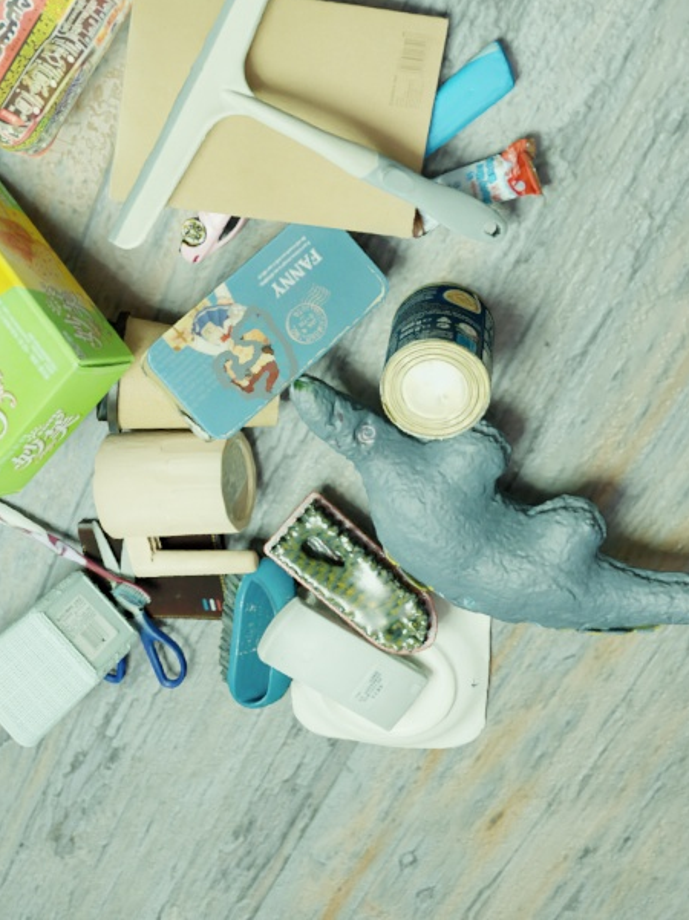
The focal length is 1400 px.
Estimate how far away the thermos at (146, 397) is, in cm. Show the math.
Opposite edges: (111, 388), (276, 423)
Physical span across the view ≈ 12.6 cm
Span in the image = √((276 − 111)² + (423 − 388)²) = 169 px
Depth = focal length × physical span / span in the image = 1400 × 12.6 / 169 = 104.4 cm
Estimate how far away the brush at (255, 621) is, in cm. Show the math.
Opposite edges: (264, 557), (255, 708)
Physical span across the view ≈ 12.2 cm
Span in the image = √((264 − 255)² + (708 − 557)²) = 151 px
Depth = focal length × physical span / span in the image = 1400 × 12.2 / 151 = 113.1 cm
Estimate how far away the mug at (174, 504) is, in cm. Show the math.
Opposite edges: (92, 497), (257, 497)
Physical span across the view ≈ 12.7 cm
Span in the image = 257 − 92 = 165 px
Depth = focal length × physical span / span in the image = 1400 × 12.7 / 165 = 107.8 cm
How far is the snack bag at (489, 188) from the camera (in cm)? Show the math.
Opposite edges: (414, 228), (541, 184)
Physical span across the view ≈ 9.4 cm
Span in the image = √((541 − 414)² + (228 − 184)²) = 134 px
Depth = focal length × physical span / span in the image = 1400 × 9.4 / 134 = 98.2 cm
